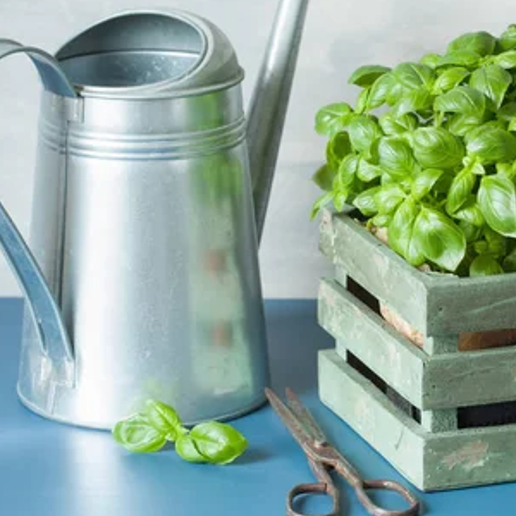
the metal watering can distance to camera (cm) ... 127
the scissor handle ring at pixel [386, 511] observed depth (cm) ... 118
depth separation point [387, 360] to point [26, 9] (cm) ... 23
camera depth of the rusty scissors (cm) ... 123
